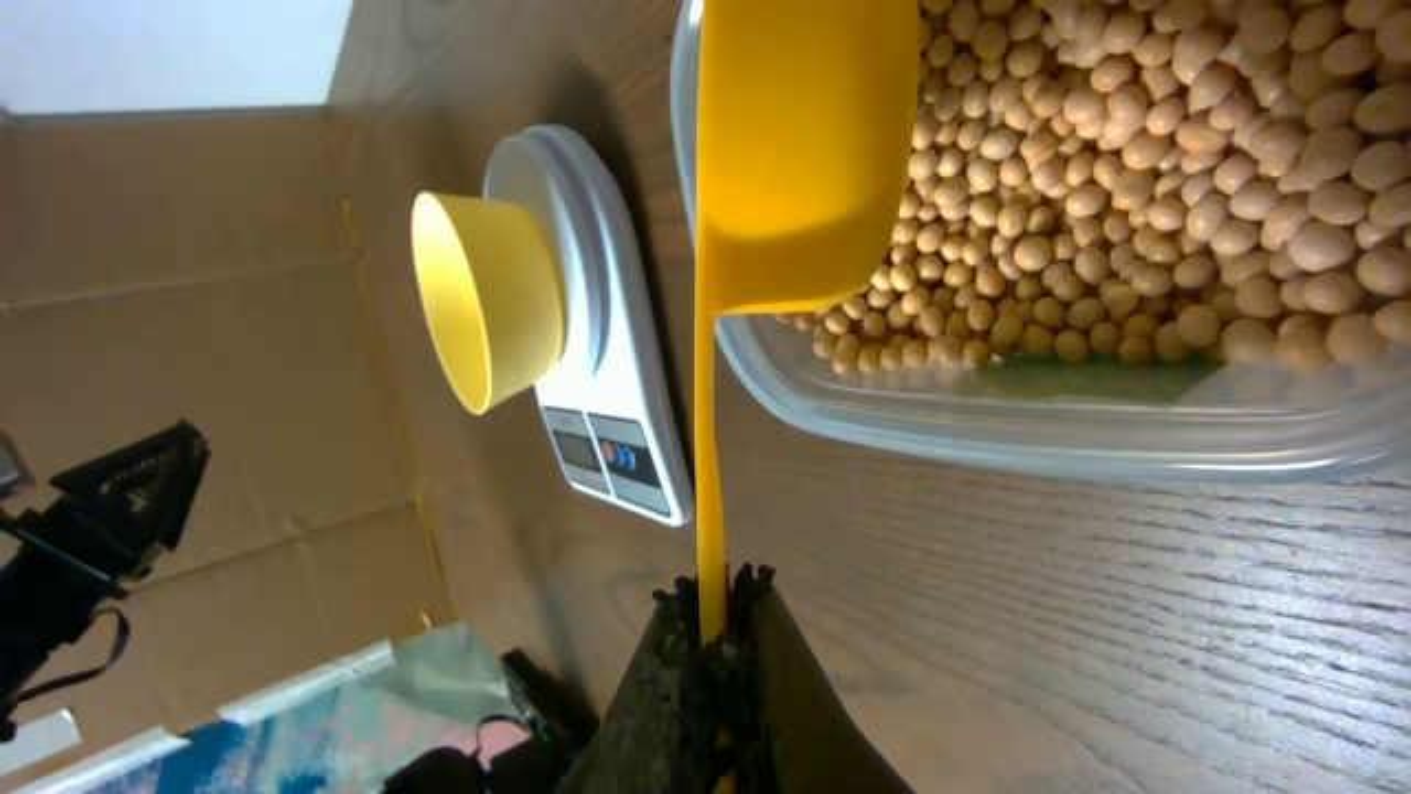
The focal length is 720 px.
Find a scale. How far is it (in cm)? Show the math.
Location: (605, 398)
Edge pixels: (536, 126), (638, 512)
Span in the image = √((638 − 536)² + (512 − 126)²) = 399 px
Actual span ≈ 21.6 cm
Depth = focal length × actual span / span in the image = 720 × 21.6 / 399 = 39.0 cm
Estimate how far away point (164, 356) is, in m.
0.937
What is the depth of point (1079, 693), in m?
0.213
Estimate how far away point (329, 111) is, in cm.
100.2
